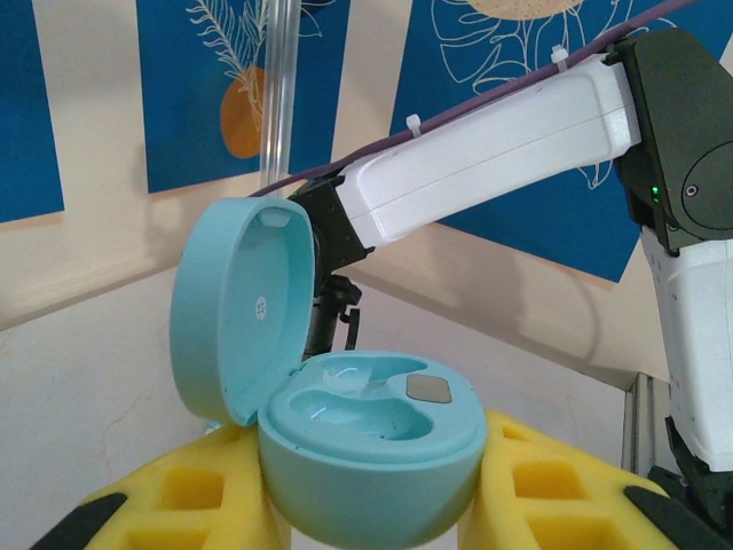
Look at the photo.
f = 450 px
closer: the spot at x=622, y=305 or the open charging case at pixel x=355, y=447: open charging case at pixel x=355, y=447
more distant of the spot at x=120, y=258 / the spot at x=685, y=50: spot at x=120, y=258
depth reading for the spot at x=619, y=48 (centimetres): 24.3
the open charging case at pixel x=355, y=447–the spot at x=622, y=305 distance (centimetres): 72.2
